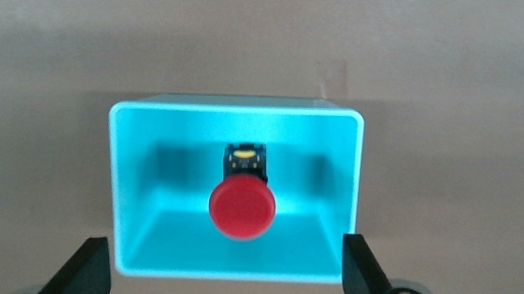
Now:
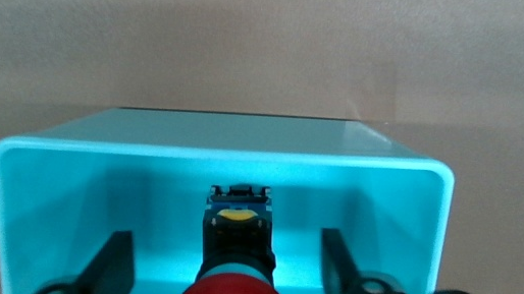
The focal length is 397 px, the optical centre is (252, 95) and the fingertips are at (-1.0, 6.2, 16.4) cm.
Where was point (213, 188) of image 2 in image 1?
[228, 145]
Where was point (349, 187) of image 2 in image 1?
[317, 154]
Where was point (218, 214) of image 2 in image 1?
[233, 154]
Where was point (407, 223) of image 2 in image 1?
[341, 164]
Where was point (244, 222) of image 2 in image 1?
[248, 158]
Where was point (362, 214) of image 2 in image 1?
[325, 168]
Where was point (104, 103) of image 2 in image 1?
[157, 90]
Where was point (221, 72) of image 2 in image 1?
[231, 69]
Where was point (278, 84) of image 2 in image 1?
[269, 76]
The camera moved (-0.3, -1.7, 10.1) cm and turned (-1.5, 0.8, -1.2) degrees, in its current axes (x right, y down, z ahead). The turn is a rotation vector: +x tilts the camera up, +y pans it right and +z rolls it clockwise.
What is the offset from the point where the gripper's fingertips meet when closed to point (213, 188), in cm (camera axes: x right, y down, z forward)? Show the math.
Same point in image 1: (228, 145)
Lens distortion: small
With the camera's turn undone = (228, 145) rotated by (1.5, -0.8, 1.2) degrees = (222, 134)
Disparity in y = 134 − 188 = -54 px
Pixels from centre = 134 − 95 = 39 px
Depth = (focal length × move down − pixels from centre × move ahead) ÷ disparity = (397 × (-1.7) − 39 × 10.1) ÷ (-54) = (-674.9 − 393.9) ÷ (-54) = -1068.8 ÷ (-54) = 19.8 cm
Right of the camera = (x − centre x) × depth ÷ focal length = (213 − 252) × 19.8 ÷ 397 = -1.9 cm
Down from the camera = (y − centre y) × depth ÷ focal length = (188 − 95) × 19.8 ÷ 397 = 4.6 cm
Offset = (right, down, depth) − fingertips = (-1.9, 4.6, 19.8) − (-1.0, 6.2, 16.4) = (-0.9, -1.6, 3.4) cm
Would closing now pinch that exact spot? no
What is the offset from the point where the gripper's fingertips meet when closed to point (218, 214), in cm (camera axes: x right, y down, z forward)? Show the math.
Same point in image 1: (233, 154)
Lens distortion: small
With the camera's turn undone = (233, 154) rotated by (1.5, -0.8, 1.2) degrees = (226, 143)
Disparity in y = 143 − 214 = -71 px
Pixels from centre = 143 − 95 = 48 px
Depth = (focal length × move down − pixels from centre × move ahead) ÷ disparity = (397 × (-1.7) − 48 × 10.1) ÷ (-71) = (-674.9 − 484.8) ÷ (-71) = -1159.7 ÷ (-71) = 16.3 cm
Right of the camera = (x − centre x) × depth ÷ focal length = (218 − 252) × 16.3 ÷ 397 = -1.4 cm
Down from the camera = (y − centre y) × depth ÷ focal length = (214 − 95) × 16.3 ÷ 397 = 4.9 cm
Offset = (right, down, depth) − fingertips = (-1.4, 4.9, 16.3) − (-1.0, 6.2, 16.4) = (-0.4, -1.3, -0.1) cm
Would closing now pinch that exact spot? maybe
